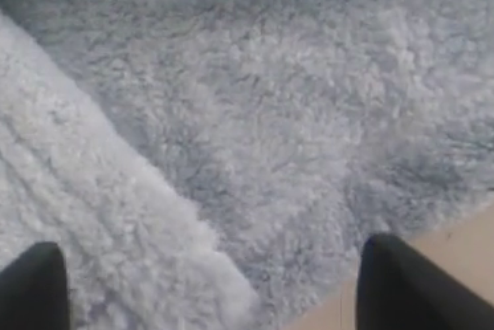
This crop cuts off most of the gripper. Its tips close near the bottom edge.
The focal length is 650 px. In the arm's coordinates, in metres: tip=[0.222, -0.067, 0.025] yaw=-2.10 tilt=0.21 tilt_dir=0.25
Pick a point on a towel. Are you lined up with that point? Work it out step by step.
Towel: pixel (201, 72)
Where the gripper would land: (225, 301)
Error right in the image ≈ -0.010 m
Error up in the image ≈ 0.041 m
Image right, in the arm's axes = (cos(yaw), sin(yaw)) = (cos(-2.10), sin(-2.10)) = (-0.505, -0.863)
Image up, in the arm's axes = (-sin(yaw), cos(yaw)) = (0.863, -0.505)
Move = error right * image right + error up * image up = -0.010 * (-0.505, -0.863) + 0.041 * (0.863, -0.505) = (0.040, -0.012) m
Target = tip + move = (0.222, -0.067) + (0.040, -0.012) = (0.262, -0.079) m
Length of the move = sqrt(0.040^2 + (-0.012)^2) = 0.042 m
Lined up (within 0.02 m)? 0.042 >= 0.02, so no
